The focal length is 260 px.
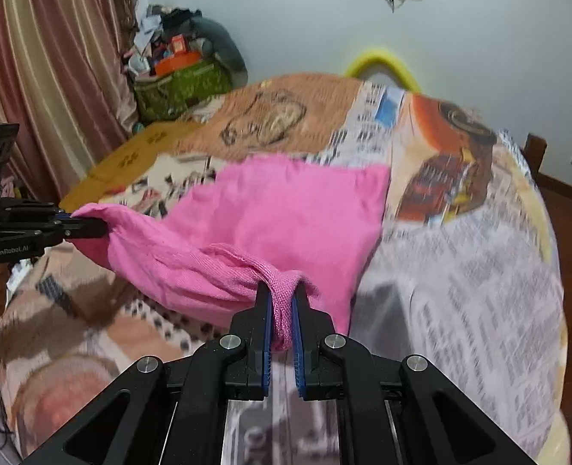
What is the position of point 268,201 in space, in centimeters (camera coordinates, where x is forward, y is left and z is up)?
(27.8, 1.9, 3.3)

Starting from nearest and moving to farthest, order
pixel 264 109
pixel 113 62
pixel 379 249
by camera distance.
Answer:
1. pixel 379 249
2. pixel 264 109
3. pixel 113 62

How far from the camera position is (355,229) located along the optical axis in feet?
0.775

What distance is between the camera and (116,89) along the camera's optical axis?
4.499 feet

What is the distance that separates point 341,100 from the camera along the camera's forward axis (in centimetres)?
58.1

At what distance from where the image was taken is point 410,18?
0.838 meters

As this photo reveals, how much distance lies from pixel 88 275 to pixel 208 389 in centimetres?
33.9

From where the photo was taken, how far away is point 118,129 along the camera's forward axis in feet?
4.709

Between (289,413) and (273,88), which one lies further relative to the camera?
(273,88)

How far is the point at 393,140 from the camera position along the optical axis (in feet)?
1.262

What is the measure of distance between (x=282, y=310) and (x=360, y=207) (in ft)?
0.595

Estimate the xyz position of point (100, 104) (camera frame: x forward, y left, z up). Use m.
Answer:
(1.273, 1.219, 0.842)

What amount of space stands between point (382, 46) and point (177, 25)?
1.191 meters

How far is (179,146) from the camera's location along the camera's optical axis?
1.986ft

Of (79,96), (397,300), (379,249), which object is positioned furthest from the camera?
(79,96)

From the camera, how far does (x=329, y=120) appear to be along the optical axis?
1.725 ft

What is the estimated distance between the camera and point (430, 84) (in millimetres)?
1041

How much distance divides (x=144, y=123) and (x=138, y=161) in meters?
1.259

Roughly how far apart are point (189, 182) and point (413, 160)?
432 millimetres

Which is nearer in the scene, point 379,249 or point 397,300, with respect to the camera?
point 397,300

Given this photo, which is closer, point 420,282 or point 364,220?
point 420,282

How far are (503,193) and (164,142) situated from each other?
0.881 meters

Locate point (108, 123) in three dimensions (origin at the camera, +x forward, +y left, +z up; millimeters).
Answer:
(1365, 1182, 725)
